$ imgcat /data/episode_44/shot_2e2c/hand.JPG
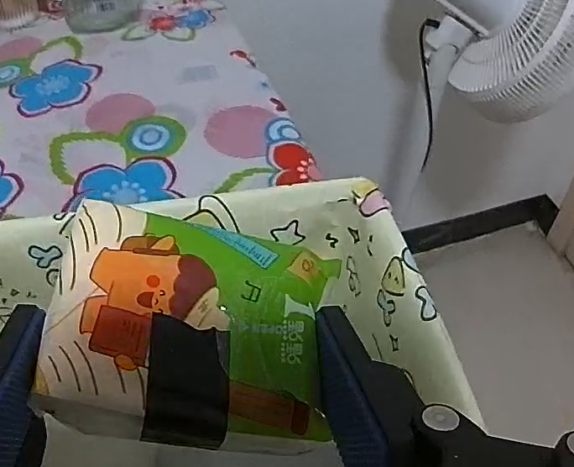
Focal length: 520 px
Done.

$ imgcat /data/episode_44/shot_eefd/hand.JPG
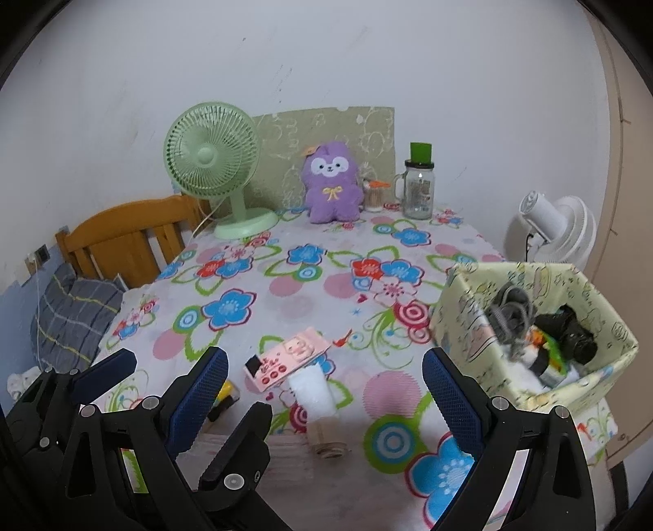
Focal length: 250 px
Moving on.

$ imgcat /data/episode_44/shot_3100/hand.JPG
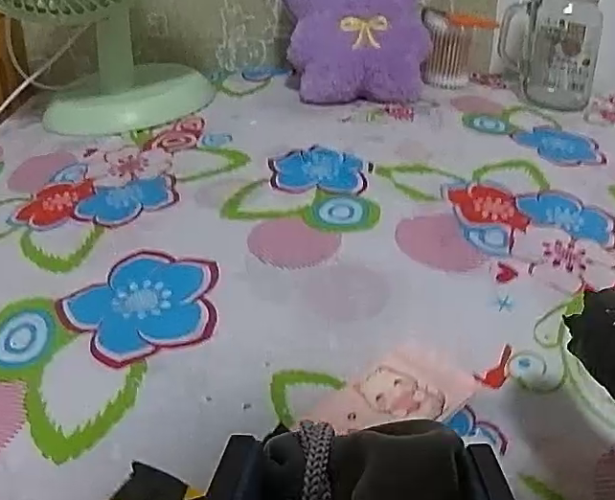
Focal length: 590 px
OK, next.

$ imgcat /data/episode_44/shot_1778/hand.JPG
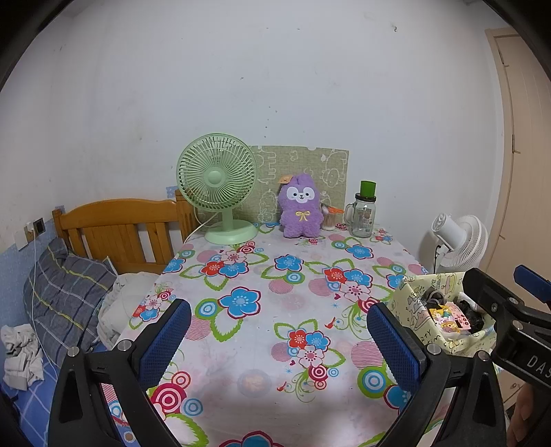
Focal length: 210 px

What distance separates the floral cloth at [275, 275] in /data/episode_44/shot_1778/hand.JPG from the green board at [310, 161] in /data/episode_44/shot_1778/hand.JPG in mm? Around 443 mm, point to point.
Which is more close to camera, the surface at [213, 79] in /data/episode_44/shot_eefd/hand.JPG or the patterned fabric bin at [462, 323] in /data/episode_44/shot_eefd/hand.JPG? The patterned fabric bin at [462, 323] in /data/episode_44/shot_eefd/hand.JPG is in front.
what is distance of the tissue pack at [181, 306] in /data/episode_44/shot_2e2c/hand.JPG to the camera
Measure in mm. Close to 111 mm.
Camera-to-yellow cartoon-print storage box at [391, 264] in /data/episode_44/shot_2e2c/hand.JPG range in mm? The yellow cartoon-print storage box at [391, 264] in /data/episode_44/shot_2e2c/hand.JPG sits about 163 mm away.
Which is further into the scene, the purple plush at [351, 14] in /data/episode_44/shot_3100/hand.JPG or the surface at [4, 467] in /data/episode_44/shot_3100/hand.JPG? That's the purple plush at [351, 14] in /data/episode_44/shot_3100/hand.JPG.
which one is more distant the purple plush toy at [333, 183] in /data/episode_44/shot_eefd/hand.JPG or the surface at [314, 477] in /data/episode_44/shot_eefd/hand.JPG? The purple plush toy at [333, 183] in /data/episode_44/shot_eefd/hand.JPG, it's more distant.
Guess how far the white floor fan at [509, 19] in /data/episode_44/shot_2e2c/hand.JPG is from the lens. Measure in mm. Around 557 mm.
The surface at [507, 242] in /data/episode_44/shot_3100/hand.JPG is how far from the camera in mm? The surface at [507, 242] in /data/episode_44/shot_3100/hand.JPG sits about 338 mm away.
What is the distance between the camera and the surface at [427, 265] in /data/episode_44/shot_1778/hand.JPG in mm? The camera is 916 mm from the surface at [427, 265] in /data/episode_44/shot_1778/hand.JPG.
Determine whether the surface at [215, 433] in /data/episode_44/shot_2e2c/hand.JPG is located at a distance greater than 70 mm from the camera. yes
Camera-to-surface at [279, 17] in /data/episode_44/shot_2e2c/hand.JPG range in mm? It's about 680 mm away.
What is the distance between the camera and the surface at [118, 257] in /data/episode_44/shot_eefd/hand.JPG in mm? It's roughly 755 mm from the lens.
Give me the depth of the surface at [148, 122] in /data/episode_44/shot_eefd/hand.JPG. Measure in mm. 528 mm or so.
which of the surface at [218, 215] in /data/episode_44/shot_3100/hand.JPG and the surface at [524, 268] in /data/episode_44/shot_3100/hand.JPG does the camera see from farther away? The surface at [218, 215] in /data/episode_44/shot_3100/hand.JPG is further away.
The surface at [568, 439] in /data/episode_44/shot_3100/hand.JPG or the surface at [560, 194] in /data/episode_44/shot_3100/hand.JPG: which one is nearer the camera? That's the surface at [568, 439] in /data/episode_44/shot_3100/hand.JPG.
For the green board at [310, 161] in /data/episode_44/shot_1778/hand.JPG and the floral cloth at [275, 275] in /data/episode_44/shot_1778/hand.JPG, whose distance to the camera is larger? The green board is farther.
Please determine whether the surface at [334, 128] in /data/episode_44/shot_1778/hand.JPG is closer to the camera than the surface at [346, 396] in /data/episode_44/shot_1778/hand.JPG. no
